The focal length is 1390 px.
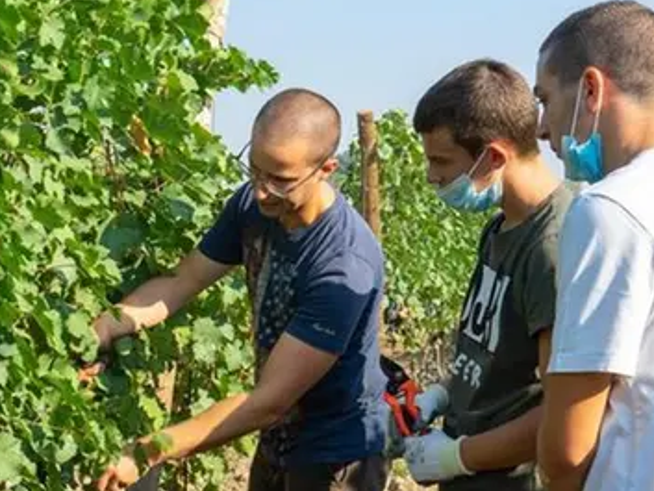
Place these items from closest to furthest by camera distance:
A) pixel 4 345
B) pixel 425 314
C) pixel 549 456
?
pixel 549 456
pixel 4 345
pixel 425 314

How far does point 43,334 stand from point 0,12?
0.83 m

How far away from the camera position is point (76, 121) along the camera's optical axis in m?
3.47

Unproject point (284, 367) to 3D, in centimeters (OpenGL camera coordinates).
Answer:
(-10, -29, -333)

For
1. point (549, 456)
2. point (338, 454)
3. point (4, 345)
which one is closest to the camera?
point (549, 456)

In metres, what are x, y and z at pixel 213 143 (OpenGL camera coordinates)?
(-0.33, 0.30, -4.10)

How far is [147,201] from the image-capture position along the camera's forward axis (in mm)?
3974

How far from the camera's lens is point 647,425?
222 centimetres

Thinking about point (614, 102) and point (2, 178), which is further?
point (2, 178)

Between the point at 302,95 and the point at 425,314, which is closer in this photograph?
the point at 302,95

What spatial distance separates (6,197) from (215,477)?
2.26m

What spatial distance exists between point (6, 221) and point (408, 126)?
9.13 meters

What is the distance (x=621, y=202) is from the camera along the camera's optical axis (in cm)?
215

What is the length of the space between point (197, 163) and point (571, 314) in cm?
198

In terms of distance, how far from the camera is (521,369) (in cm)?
294

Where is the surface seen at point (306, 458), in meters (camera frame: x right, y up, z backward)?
(-0.05, -0.54, -3.54)

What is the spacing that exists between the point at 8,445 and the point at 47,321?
1.03 ft

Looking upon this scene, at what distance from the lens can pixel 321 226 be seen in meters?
3.49

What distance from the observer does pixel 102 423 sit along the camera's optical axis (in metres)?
3.51

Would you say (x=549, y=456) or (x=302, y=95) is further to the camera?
(x=302, y=95)

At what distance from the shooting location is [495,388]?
2.98m

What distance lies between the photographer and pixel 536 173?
306cm

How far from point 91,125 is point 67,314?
48cm
